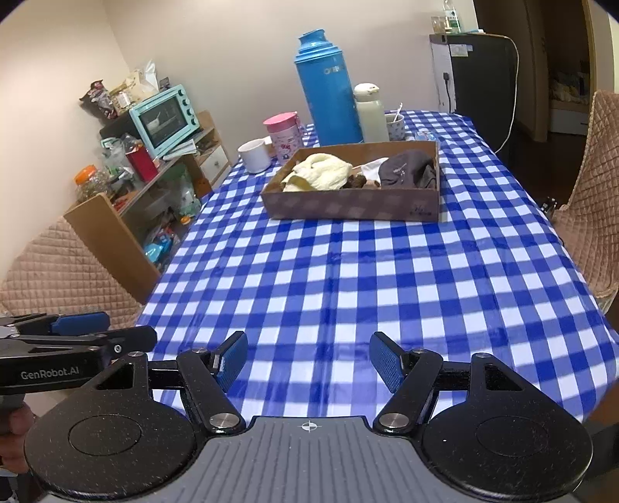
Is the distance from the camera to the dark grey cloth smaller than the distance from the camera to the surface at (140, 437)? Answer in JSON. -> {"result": false}
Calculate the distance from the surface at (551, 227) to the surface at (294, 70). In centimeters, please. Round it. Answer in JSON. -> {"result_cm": 132}
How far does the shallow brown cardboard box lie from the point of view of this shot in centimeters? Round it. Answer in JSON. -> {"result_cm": 51}
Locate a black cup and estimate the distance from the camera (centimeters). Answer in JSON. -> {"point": null, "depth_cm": null}
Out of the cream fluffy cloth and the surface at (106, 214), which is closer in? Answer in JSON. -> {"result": "cream fluffy cloth"}
